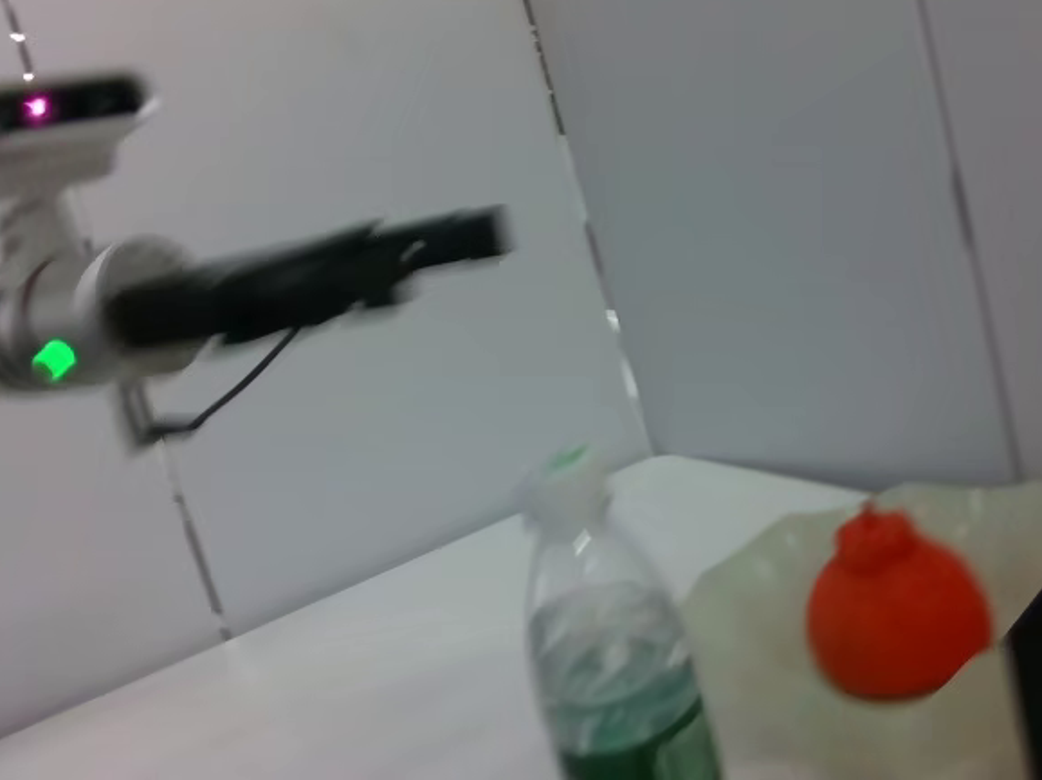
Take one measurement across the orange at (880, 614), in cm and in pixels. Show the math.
Actual size ≈ 8.2 cm
Edges: (819, 667), (954, 553)
Apparent size = √((954 - 819)² + (667 - 553)²) = 177 px
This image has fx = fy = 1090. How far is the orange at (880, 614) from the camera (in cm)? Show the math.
Depth = focal length × actual size / apparent size = 1090 × 8.2 / 177 = 50.5 cm
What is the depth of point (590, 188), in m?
0.964
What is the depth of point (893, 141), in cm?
66.5
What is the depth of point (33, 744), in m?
0.751
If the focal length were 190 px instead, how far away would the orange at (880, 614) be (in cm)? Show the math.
Depth = focal length × actual size / apparent size = 190 × 8.2 / 177 = 8.8 cm
